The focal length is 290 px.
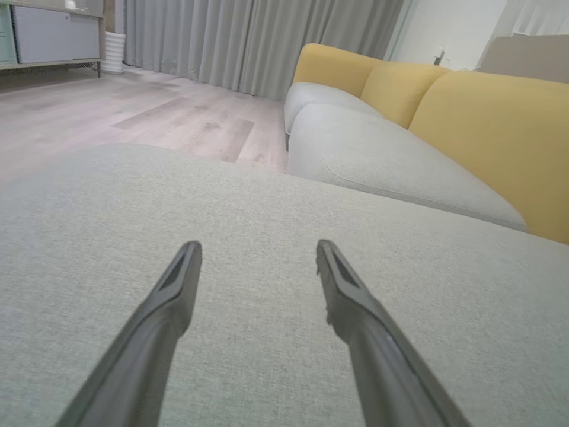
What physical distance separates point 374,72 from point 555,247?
238.9cm

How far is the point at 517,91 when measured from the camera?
3.254 feet

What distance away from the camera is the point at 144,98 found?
2215 millimetres

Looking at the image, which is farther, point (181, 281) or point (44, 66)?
point (44, 66)

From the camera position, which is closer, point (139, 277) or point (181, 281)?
point (181, 281)

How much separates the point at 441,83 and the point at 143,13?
134.18 inches

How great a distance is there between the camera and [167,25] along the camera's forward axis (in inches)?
129.61

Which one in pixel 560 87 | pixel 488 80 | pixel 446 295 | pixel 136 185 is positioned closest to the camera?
pixel 446 295

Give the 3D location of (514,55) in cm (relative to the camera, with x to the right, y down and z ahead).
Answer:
(110.1, -75.9, 146.3)

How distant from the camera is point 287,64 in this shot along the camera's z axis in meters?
3.483

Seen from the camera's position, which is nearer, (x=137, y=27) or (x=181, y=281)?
(x=181, y=281)

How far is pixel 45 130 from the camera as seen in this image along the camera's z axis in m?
1.275

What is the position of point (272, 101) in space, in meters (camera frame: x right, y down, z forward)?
(-0.145, -1.351, 3.529)

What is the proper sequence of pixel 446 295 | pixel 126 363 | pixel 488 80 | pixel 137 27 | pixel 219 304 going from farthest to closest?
1. pixel 137 27
2. pixel 488 80
3. pixel 446 295
4. pixel 219 304
5. pixel 126 363

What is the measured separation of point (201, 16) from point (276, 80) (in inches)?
43.28

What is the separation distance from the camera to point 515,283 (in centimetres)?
34.5

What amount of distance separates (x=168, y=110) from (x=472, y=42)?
2.006 m

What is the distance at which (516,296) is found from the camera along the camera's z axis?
32.2 cm

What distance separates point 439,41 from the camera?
2.217 metres

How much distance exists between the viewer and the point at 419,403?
0.055m

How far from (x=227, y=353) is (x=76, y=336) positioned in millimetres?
100

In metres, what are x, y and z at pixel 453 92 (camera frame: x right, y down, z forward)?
(0.735, -0.528, 1.335)

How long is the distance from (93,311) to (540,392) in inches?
13.58
